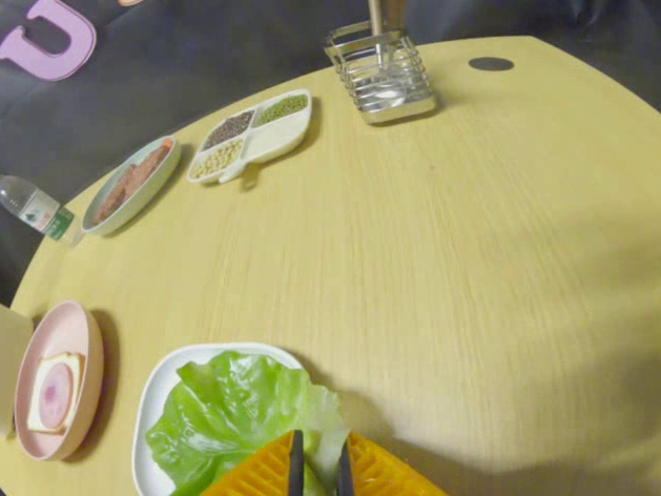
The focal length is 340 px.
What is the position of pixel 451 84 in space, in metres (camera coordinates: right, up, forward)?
(0.135, 0.220, 0.337)

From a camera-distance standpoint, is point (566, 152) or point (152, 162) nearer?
point (566, 152)

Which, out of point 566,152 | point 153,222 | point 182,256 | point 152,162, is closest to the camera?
point 566,152

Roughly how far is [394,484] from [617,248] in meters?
0.194

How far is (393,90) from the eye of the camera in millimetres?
293

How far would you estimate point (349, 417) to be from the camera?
0.160 meters

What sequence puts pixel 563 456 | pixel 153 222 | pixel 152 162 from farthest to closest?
pixel 152 162, pixel 153 222, pixel 563 456

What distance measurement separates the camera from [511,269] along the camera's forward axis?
180mm

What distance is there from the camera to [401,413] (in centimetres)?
15.1

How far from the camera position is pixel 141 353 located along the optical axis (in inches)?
10.08

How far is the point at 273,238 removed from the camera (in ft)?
0.907

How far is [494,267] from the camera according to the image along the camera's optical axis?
0.607 feet

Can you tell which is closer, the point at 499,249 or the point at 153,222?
the point at 499,249

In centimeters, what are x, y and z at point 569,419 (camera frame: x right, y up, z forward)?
(11.5, -8.7, 11.4)

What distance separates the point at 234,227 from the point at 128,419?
21.7cm

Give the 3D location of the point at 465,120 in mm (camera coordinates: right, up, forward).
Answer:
(122, 140, 284)

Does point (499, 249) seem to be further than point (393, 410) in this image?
Yes

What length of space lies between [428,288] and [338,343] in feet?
0.209

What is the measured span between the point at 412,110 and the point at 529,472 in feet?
1.077

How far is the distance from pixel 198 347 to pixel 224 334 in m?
0.023

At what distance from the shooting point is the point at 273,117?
403 millimetres

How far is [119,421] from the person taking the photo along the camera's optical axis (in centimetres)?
21.5

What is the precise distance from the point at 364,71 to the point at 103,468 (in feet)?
1.575
